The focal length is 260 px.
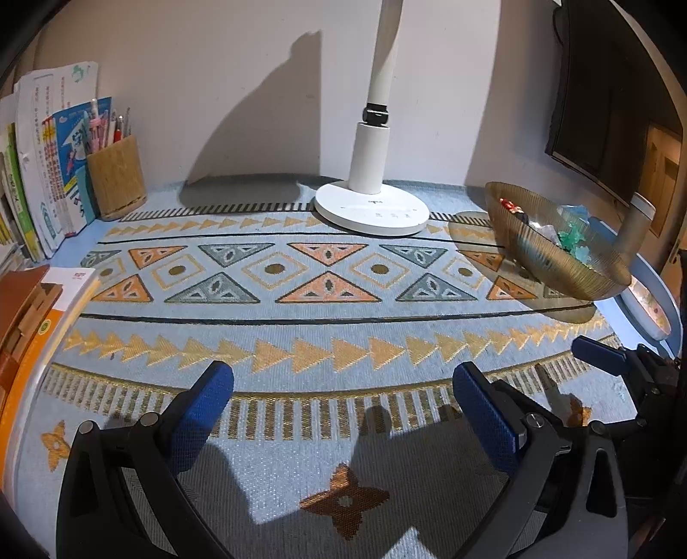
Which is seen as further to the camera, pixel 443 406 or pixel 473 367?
pixel 443 406

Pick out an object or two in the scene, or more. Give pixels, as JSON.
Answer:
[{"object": "ribbed amber glass bowl", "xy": [545, 254]}, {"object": "wooden pen holder", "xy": [115, 181]}, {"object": "dark screen", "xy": [602, 98]}]

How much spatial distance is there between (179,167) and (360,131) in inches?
12.20

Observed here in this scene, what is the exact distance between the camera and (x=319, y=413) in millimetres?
140

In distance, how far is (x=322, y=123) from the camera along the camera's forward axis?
0.354 metres

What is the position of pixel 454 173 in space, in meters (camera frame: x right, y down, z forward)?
(0.210, -0.209, 0.423)

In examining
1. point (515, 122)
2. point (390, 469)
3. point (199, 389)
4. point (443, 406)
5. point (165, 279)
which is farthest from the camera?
point (515, 122)

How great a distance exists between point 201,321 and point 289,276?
0.087m

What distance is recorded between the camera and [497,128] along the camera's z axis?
0.360 m

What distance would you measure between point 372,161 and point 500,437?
345mm

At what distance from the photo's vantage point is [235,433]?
123 mm

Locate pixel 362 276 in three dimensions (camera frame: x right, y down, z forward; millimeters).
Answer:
(20, -10, 242)

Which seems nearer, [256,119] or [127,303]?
[127,303]

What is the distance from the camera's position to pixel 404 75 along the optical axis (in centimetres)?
30.5

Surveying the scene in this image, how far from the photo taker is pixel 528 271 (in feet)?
0.948

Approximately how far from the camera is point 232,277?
0.727 ft

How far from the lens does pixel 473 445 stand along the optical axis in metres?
0.126
